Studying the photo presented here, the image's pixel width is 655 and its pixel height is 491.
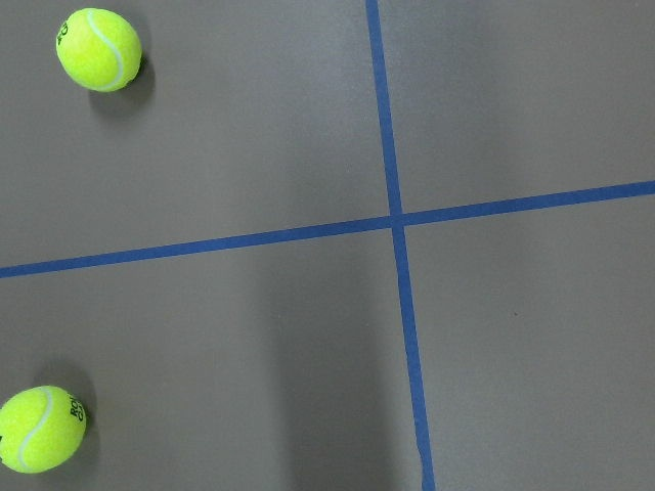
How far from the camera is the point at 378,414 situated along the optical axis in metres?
0.378

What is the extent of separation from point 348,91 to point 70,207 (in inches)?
11.06

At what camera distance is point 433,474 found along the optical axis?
367 millimetres

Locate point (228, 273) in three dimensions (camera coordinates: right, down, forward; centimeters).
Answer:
(-8.6, 2.6, 41.1)

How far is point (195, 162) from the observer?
42.4cm

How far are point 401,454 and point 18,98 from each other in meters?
0.487

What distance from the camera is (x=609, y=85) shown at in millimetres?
363

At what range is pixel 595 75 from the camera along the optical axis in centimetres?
36.6

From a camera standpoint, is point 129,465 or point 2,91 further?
point 2,91

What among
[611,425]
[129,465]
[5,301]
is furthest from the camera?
[5,301]

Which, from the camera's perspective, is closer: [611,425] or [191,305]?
[611,425]

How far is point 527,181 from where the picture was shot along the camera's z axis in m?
0.369

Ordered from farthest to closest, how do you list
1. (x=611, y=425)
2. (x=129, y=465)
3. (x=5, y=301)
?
(x=5, y=301), (x=129, y=465), (x=611, y=425)

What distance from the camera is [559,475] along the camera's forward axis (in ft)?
1.150

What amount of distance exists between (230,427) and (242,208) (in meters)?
0.187

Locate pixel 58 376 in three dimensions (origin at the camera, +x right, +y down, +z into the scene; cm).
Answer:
(-24.8, 12.3, 43.4)

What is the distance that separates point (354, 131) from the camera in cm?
39.9

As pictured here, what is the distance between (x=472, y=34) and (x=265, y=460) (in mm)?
391

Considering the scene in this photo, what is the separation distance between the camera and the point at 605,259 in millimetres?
355

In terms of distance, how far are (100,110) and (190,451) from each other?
1.057 ft

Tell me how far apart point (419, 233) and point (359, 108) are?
11.7 centimetres

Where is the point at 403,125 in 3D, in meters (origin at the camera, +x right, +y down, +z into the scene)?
(0.063, -0.098, 0.391)
